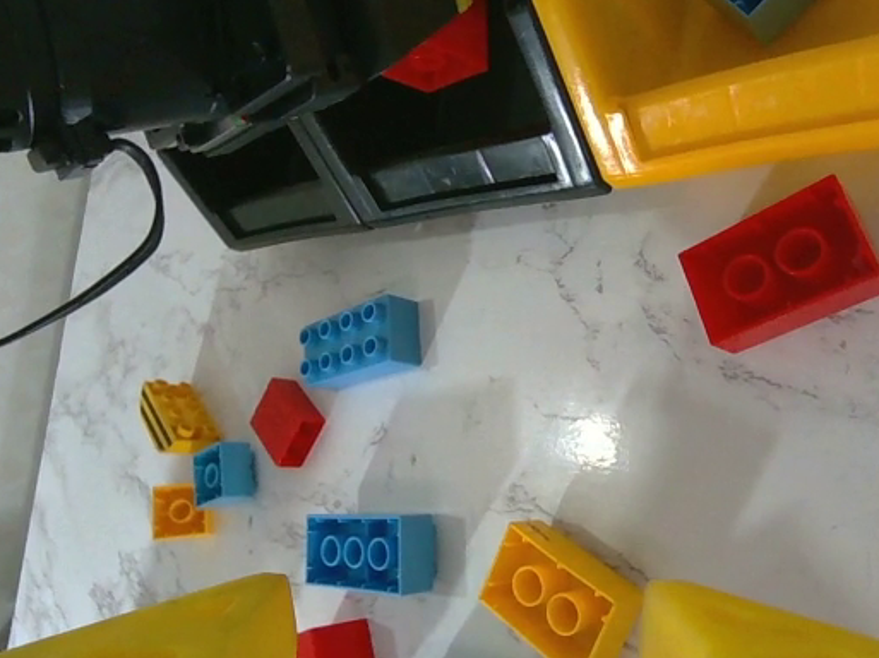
Which way, left or right in the image, would the yellow brick at pixel x=550, y=590 be shoved if the small blue brick at pixel x=227, y=465 were pushed straight into it?
Answer:
Right
Reading the image from its right edge, does the small blue brick at pixel x=227, y=465 come later than the yellow brick at pixel x=550, y=590?
Answer:
Yes
Reading the image from its top edge downward, does the small blue brick at pixel x=227, y=465 come before the yellow brick at pixel x=550, y=590?
Answer:
Yes
